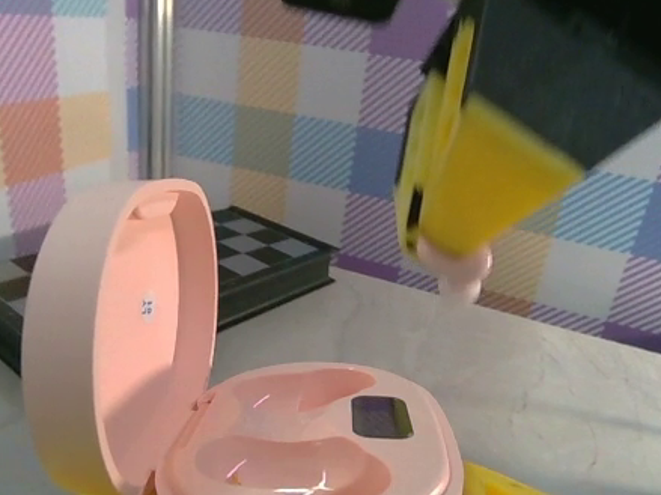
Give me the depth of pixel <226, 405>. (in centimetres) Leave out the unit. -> 8.6
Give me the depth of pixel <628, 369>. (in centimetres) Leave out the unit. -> 60.0
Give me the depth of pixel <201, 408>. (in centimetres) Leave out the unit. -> 8.5
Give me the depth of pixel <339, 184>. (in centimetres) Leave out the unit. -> 80.3
